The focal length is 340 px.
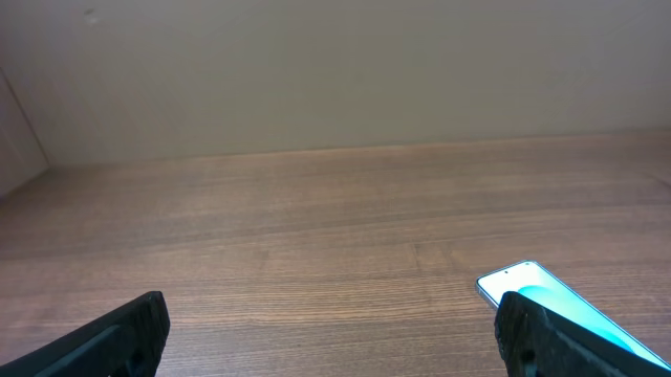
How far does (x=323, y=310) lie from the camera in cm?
30.5

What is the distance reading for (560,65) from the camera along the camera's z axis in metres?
0.559

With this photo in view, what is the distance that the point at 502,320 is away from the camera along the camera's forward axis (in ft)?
0.305

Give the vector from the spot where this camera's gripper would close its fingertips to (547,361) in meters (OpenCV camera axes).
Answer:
(0.048, 0.005, -0.021)

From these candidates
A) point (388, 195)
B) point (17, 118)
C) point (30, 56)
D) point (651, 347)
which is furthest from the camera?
point (17, 118)

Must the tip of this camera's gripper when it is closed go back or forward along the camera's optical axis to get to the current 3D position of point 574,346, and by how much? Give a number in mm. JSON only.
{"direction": "back", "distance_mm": 29}

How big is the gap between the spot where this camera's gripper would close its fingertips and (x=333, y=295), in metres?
0.234

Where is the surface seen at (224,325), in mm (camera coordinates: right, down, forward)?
(-98, 120, 298)

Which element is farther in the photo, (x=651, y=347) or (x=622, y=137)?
(x=622, y=137)

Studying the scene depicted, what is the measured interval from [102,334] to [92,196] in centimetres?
56.3

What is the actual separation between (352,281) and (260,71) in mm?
387

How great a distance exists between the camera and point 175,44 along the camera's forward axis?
53.5cm

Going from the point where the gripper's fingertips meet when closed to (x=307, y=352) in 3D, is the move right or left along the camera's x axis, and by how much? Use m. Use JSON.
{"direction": "left", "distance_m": 0.022}

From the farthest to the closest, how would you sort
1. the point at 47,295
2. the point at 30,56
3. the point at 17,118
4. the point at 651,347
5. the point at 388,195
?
1. the point at 17,118
2. the point at 30,56
3. the point at 388,195
4. the point at 47,295
5. the point at 651,347

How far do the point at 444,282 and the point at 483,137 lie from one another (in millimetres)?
384

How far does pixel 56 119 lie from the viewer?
0.589 metres

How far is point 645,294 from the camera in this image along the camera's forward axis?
0.978ft

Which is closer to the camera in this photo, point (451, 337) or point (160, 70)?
point (451, 337)

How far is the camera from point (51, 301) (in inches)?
13.20

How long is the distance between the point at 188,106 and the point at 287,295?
41.3 centimetres

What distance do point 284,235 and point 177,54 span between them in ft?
1.179

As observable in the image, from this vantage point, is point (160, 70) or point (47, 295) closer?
point (47, 295)

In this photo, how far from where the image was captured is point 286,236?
15.91 inches

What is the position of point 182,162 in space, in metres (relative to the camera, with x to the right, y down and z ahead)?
(-0.277, -0.048, 0.613)

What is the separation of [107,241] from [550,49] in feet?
2.323

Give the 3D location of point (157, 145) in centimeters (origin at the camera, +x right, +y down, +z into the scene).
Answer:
(-32.5, -8.1, 61.6)

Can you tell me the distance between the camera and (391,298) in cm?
31.2
